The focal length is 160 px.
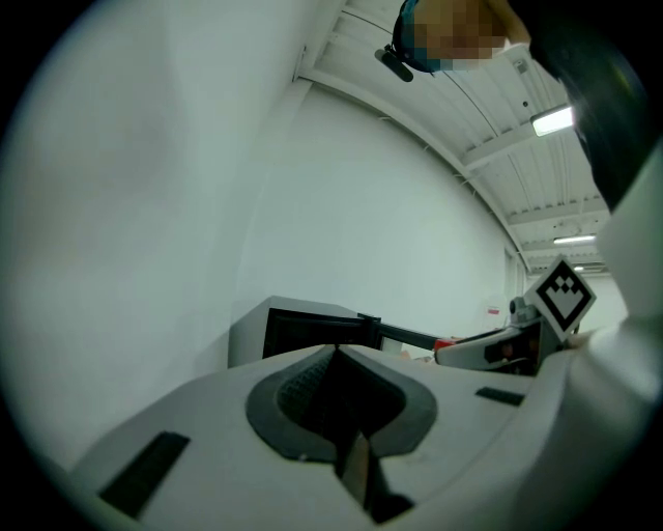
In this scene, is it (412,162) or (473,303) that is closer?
(412,162)

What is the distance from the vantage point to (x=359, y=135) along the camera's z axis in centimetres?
108.7

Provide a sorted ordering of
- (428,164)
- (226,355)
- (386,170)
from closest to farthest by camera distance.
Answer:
1. (226,355)
2. (386,170)
3. (428,164)

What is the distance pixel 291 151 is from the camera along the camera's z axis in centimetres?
86.0

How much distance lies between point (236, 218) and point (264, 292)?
40.4 cm

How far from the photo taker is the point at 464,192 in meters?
1.730

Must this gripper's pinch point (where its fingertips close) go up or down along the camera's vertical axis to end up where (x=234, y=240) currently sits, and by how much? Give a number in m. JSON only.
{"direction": "up", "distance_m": 0.174}

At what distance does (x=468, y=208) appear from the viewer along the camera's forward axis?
1727 millimetres

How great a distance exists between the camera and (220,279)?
0.641 metres

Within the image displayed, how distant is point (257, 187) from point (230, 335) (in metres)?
0.781

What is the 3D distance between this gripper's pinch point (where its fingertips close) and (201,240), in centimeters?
71.9

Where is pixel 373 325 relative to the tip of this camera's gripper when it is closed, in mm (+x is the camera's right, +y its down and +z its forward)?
(136, 162, 417)

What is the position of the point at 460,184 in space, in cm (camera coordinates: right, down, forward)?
(180.6, -114.8, 170.7)

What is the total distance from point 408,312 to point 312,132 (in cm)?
154.3

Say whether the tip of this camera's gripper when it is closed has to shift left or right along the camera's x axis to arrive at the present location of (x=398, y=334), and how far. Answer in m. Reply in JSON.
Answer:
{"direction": "right", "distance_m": 0.201}

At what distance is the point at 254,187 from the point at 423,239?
4.383 ft

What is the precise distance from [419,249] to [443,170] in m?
1.308

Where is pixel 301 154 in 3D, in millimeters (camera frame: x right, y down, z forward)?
(-203, -725, 887)

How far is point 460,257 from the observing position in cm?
151.6

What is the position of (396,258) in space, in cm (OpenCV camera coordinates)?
(46.9, -4.6, 111.2)

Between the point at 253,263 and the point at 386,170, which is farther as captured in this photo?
the point at 386,170

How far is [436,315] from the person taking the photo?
127.7 cm

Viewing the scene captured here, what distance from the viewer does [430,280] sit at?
1.257 m

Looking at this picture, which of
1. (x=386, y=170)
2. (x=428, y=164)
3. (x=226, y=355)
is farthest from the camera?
(x=428, y=164)

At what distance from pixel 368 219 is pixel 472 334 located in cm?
219.2

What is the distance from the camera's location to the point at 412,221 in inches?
48.04
